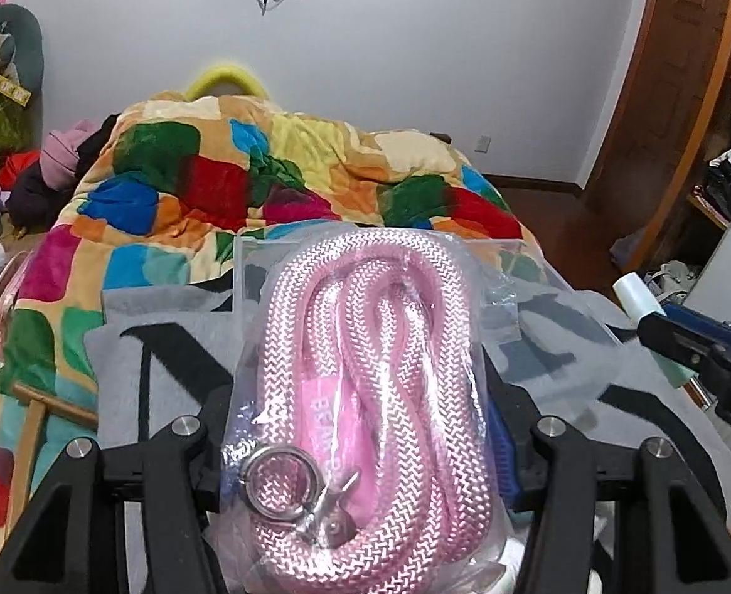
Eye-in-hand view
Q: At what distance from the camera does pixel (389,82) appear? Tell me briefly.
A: Close to 1.538 m.
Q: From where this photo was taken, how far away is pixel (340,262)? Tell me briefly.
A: I'd estimate 0.116 m.
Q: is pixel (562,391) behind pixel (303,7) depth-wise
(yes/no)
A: no
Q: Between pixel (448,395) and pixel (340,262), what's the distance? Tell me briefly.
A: Roughly 0.051 m in a straight line.
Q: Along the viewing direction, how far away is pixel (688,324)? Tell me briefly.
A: Approximately 0.155 m.
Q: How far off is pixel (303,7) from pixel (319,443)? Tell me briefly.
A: I'd say 1.638 m.
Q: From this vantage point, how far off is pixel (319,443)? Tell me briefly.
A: 0.084 m from the camera.
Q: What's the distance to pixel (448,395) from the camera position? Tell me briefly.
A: It's roughly 0.091 m from the lens.
